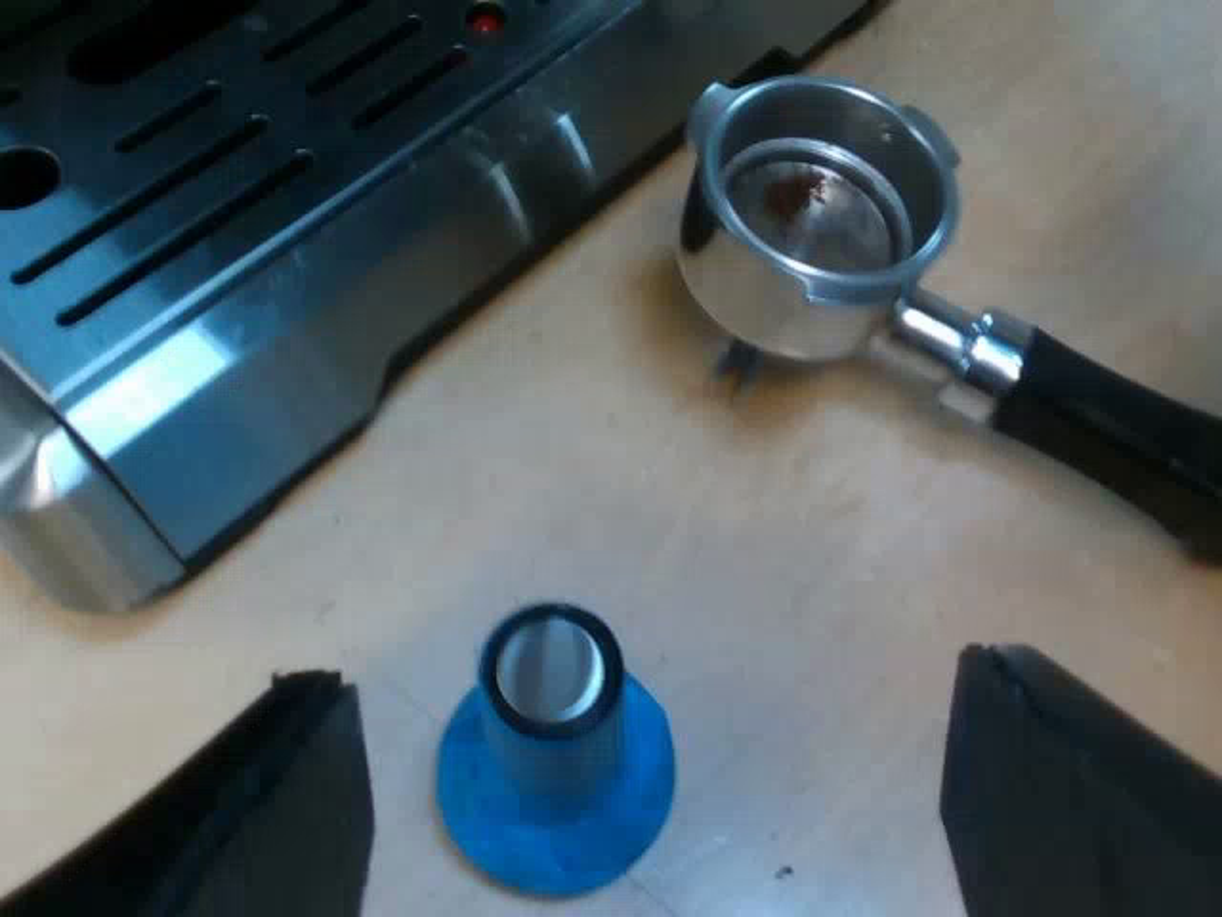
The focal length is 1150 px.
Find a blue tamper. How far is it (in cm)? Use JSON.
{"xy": [552, 757], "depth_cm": 19.4}
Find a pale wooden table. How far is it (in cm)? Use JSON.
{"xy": [764, 535], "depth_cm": 28.6}
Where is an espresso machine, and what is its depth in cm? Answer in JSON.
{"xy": [285, 247], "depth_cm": 25.2}
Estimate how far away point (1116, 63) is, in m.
0.38
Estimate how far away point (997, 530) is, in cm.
29.0
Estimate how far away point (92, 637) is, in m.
0.26
